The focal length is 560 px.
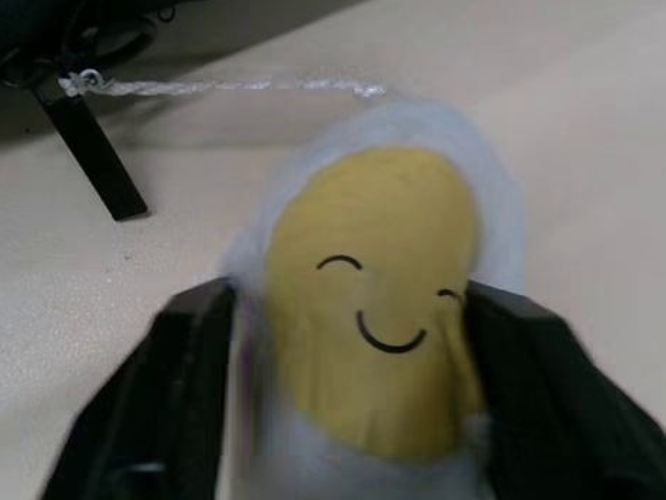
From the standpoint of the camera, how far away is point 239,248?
0.108 metres

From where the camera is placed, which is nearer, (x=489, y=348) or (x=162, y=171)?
(x=489, y=348)

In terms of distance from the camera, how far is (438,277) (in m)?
0.091

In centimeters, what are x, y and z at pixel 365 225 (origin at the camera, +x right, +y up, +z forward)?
(0.6, 0.4, 9.8)

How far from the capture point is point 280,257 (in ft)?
0.342

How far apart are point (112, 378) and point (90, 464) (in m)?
0.012

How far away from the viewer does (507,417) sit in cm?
8.0

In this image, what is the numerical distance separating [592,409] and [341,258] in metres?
0.046

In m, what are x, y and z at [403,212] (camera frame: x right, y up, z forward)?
(0.012, 0.006, 0.097)

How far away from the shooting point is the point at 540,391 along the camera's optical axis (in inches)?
2.83

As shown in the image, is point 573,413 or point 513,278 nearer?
point 573,413

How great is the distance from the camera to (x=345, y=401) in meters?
0.084

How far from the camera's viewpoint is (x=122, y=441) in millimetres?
61

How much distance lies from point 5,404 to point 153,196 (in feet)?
0.167

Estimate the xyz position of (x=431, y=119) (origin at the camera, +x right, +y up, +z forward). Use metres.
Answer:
(0.019, 0.026, 0.113)

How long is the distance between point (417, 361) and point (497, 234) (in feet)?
0.105

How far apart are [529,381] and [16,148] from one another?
0.111 m

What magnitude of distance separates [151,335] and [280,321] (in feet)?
0.082

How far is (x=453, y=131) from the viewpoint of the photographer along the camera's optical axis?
112 mm

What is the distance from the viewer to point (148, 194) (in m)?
0.115

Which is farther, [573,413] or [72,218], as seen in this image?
[72,218]
